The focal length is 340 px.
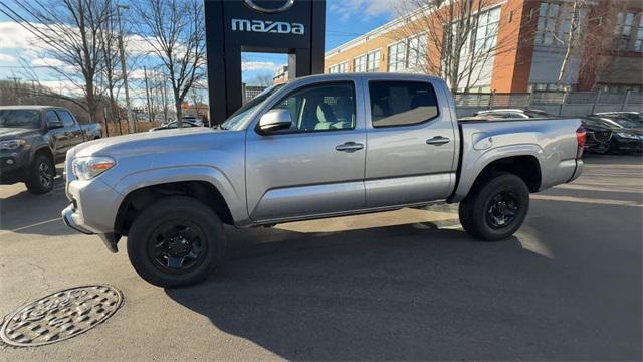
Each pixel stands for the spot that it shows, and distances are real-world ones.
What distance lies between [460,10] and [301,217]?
15252 mm

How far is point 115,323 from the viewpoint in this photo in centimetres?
282

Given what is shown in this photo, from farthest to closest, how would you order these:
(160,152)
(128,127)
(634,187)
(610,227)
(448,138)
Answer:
(128,127) → (634,187) → (610,227) → (448,138) → (160,152)

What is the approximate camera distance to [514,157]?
4.40 m

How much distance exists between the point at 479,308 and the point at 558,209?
4.04 meters

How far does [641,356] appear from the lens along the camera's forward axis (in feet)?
7.84

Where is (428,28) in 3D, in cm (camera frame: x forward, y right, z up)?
(1623, 504, 716)

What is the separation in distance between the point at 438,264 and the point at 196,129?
9.98 ft

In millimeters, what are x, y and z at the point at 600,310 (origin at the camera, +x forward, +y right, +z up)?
(2918, 2359, -1092)

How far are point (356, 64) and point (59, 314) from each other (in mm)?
50732

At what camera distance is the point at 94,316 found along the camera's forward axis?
293 cm

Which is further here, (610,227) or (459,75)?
(459,75)

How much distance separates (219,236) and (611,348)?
3.24 meters

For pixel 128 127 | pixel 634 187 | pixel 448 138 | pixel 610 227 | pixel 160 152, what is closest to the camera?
pixel 160 152

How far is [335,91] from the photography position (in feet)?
12.1

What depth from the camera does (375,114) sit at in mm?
3740

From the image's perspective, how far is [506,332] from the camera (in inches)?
103

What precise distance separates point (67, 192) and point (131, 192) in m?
0.73

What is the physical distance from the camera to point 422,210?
5848 mm

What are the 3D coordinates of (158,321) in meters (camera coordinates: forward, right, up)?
(2.84, -1.34, -1.15)

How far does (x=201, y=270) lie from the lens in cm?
335

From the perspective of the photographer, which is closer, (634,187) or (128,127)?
(634,187)

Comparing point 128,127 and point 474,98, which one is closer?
point 474,98
